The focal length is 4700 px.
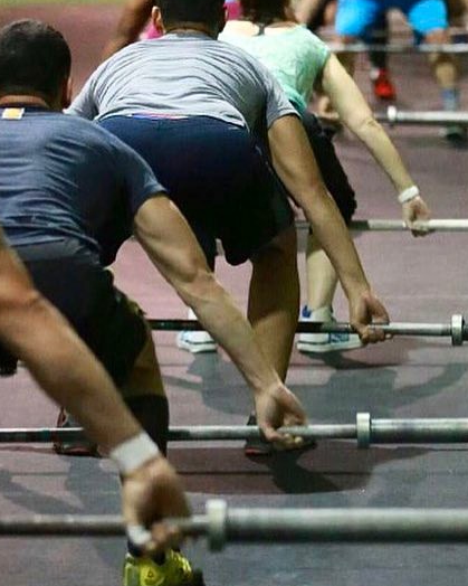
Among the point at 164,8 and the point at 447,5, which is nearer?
the point at 164,8

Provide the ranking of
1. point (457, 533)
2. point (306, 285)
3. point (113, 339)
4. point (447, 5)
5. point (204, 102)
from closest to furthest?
point (457, 533)
point (113, 339)
point (204, 102)
point (306, 285)
point (447, 5)

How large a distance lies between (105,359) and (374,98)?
19.4 metres

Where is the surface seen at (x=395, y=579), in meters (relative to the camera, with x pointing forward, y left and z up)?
(10.44, -0.36, -0.64)

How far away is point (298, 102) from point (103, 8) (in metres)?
26.7

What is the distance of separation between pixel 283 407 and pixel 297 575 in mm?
1109

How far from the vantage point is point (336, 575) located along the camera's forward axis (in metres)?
10.5

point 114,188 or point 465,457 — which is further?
point 465,457

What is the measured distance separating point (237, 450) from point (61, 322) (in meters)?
5.98

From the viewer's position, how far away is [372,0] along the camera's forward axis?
26.0m

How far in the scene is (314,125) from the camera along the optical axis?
14400 mm

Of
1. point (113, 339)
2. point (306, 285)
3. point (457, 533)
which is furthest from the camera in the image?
point (306, 285)

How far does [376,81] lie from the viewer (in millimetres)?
28710

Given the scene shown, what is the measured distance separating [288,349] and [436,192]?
10082mm

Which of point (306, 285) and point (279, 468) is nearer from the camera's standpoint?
point (279, 468)

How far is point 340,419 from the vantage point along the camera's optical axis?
13.6 metres

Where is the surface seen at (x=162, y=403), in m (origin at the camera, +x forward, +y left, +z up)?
(10.17, 0.15, -0.24)

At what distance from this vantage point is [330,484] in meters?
12.1

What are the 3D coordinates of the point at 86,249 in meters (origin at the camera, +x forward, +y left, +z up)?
(9.86, 0.31, 0.09)

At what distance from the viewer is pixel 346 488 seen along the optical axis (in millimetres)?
12042

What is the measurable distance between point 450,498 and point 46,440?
1590 millimetres

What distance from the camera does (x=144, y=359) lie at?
33.1 ft

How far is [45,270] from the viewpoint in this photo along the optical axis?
384 inches
